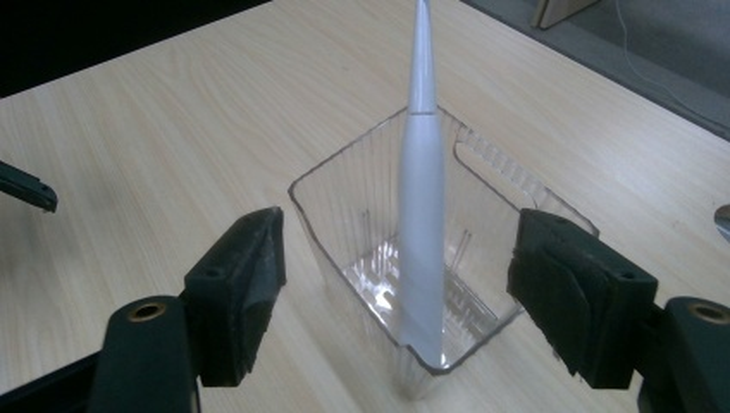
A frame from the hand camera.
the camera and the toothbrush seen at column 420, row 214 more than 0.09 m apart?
Yes

